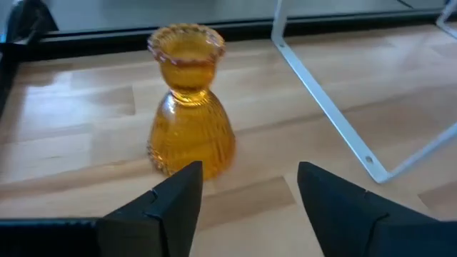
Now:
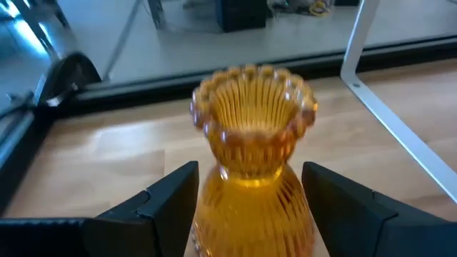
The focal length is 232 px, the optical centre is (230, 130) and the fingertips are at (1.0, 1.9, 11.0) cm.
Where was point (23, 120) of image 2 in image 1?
out of view
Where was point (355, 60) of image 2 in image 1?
[282, 26]
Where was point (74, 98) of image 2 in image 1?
[38, 42]
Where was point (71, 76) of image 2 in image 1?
[31, 20]
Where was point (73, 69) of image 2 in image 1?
[33, 14]
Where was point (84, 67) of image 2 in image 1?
[42, 13]
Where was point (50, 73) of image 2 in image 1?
[12, 14]
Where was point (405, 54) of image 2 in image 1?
[321, 25]
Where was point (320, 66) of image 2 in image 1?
[254, 29]
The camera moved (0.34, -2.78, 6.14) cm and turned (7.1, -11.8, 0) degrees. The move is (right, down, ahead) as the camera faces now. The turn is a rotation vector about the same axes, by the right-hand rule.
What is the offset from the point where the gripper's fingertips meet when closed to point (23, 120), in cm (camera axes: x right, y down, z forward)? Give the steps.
In image 1: out of view, so can't triangulate
Depth by eye ≈ 18.3 cm
Right of the camera ≈ -16.5 cm
Down from the camera ≈ -0.8 cm
Offset = (right, down, depth) − fingertips = (-16.5, -0.8, 18.3) − (1.0, 1.9, 11.0) = (-17.5, -2.7, 7.3) cm
Between the fingers? no
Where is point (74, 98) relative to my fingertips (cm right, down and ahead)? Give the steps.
In image 1: (38, 42)
Lens distortion: small
Without the rotation = (38, 42) rotated by (-7.1, 11.8, 0) degrees = (112, 82)
Disparity in x = 112 − 74 = 38 px
Pixels from centre = 112 − 230 = -118 px
Depth = (focal length × move right − pixels from centre × move ahead) ÷ disparity = (232 × 0.34 − (-118) × 6.14) ÷ 38 = (78.88 − (-724.52)) ÷ 38 = 803.4 ÷ 38 = 21.1 cm
Right of the camera ≈ -14.3 cm
Down from the camera ≈ -3.0 cm
Offset = (right, down, depth) − fingertips = (-14.3, -3.0, 21.1) − (1.0, 1.9, 11.0) = (-15.3, -4.9, 10.1) cm
Between the fingers? no
